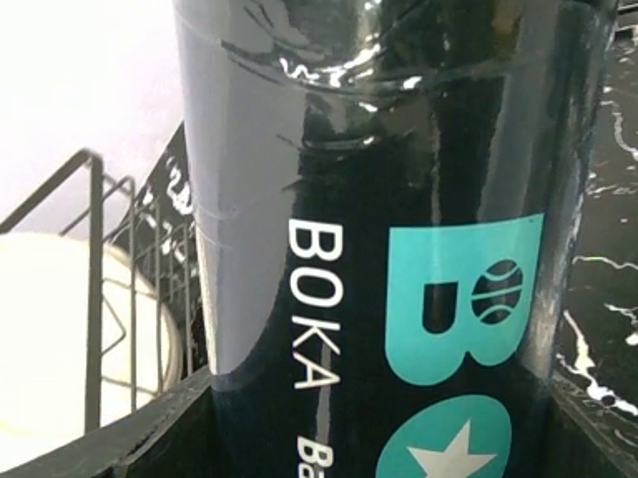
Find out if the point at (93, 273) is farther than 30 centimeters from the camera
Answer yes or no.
yes
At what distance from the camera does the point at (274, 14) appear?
7.8 centimeters
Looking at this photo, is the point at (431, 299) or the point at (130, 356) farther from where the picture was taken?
the point at (130, 356)
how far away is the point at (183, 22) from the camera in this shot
9.0 centimeters
